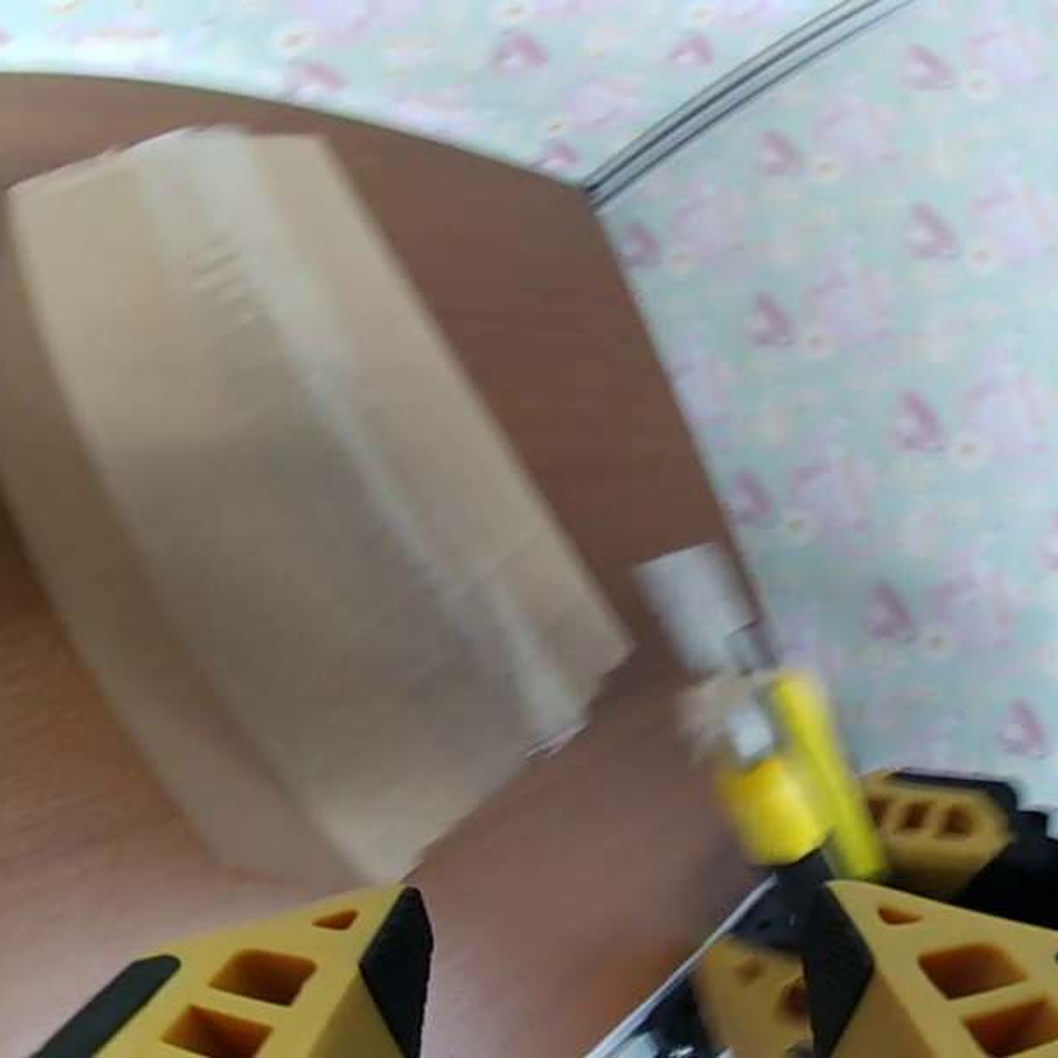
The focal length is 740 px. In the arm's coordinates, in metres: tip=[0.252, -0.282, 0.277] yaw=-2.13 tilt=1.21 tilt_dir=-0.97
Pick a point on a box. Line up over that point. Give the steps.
Box: at (308, 571)
Going straight down, the gripper lands at: (175, 877)
Error right in the image ≈ -0.016 m (measured parallel to the ground, though from here the point appears right of the landing spot)
Error up in the image ≈ 0.084 m
Image right, in the arm's axes = (cos(yaw), sin(yaw)) = (cos(-2.13), sin(-2.13)) = (-0.531, -0.848)
Image up, in the arm's axes = (-sin(yaw), cos(yaw)) = (0.848, -0.531)
Move = error right · image right + error up · image up = -0.016 · (-0.531, -0.848) + 0.084 · (0.848, -0.531) = (0.080, -0.031) m
Goal = tip + move = (0.252, -0.282) + (0.080, -0.031) = (0.332, -0.313) m
Length of the move = √(0.080² + (-0.031)²) = 0.086 m
Lined up before moving (within 0.02 m)? 0.086 ≥ 0.02, so no
